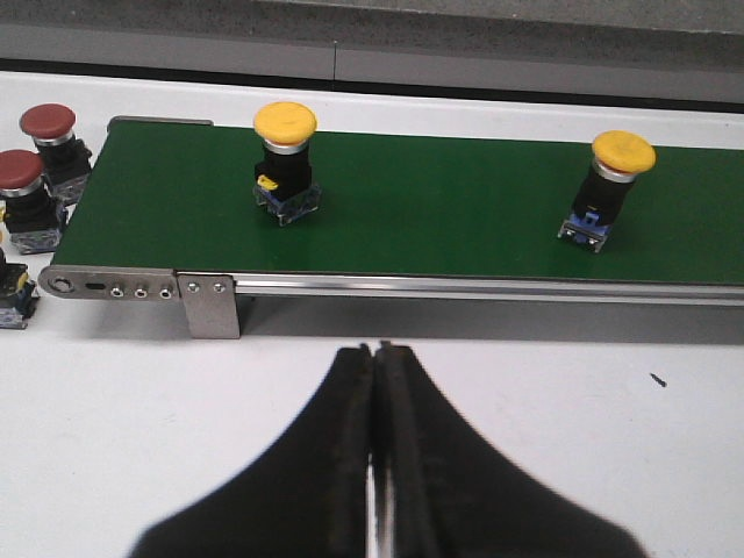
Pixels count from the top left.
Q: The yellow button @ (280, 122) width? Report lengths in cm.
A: Somewhere near 3.7 cm.
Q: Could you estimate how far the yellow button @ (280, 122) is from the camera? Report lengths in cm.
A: That's 34.2 cm.
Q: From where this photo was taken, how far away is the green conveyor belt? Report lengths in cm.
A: Depth: 40.8 cm.
